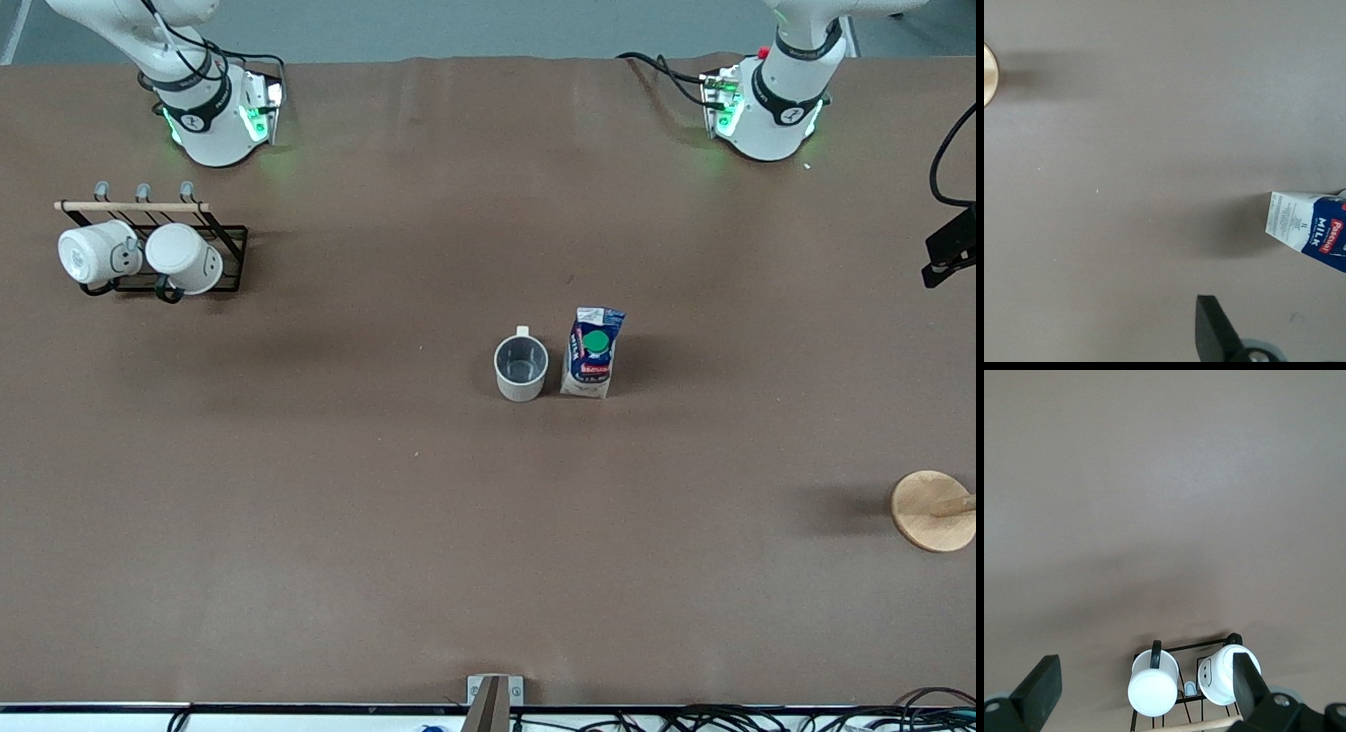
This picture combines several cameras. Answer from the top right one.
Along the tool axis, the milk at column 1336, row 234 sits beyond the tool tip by 30.0 cm.
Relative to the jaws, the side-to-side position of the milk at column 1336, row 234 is 29.3 cm to the right.
